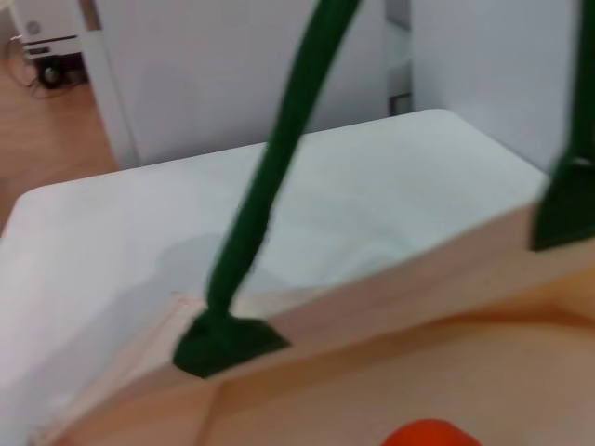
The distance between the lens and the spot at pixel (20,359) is 0.431 m.
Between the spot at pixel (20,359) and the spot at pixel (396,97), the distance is 0.625 m.
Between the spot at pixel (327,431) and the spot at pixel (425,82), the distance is 0.599 m.
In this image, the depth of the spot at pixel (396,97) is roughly 0.853 m.
